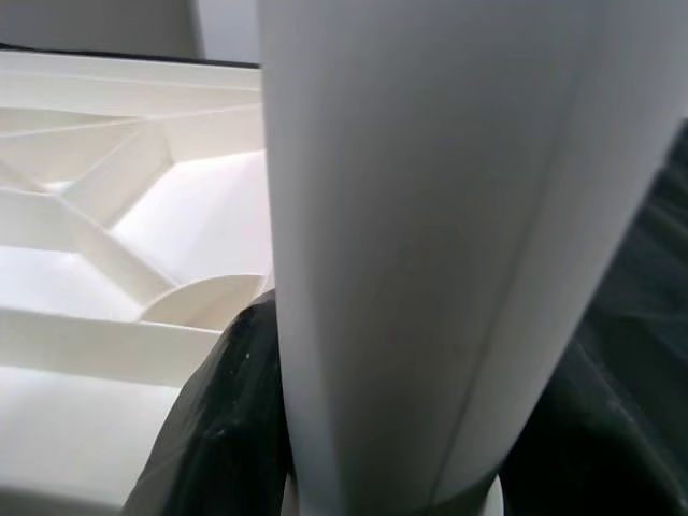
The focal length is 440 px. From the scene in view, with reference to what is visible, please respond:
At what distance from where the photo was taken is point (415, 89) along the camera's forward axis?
43 mm

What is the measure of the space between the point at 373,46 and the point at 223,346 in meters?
0.046

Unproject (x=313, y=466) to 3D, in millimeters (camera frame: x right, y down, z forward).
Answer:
(-4, 30, 61)

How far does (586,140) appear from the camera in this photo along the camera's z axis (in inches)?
1.83

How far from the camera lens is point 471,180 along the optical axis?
4.6 cm

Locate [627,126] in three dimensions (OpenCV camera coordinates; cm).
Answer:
(3.1, -1.4, 4.7)

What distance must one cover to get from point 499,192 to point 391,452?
34mm

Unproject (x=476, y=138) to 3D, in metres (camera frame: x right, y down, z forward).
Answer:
(0.013, -0.012, 0.044)

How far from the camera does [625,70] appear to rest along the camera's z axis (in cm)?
4.3

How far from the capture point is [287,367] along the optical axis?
0.059m

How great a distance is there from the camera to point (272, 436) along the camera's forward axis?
58 millimetres

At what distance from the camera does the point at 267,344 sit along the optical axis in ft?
0.211

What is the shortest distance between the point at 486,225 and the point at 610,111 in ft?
0.055

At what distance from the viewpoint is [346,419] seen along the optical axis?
0.055 metres

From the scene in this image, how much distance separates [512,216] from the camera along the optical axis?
0.049 metres

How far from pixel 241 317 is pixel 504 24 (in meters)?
0.054

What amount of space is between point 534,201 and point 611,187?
0.011 m
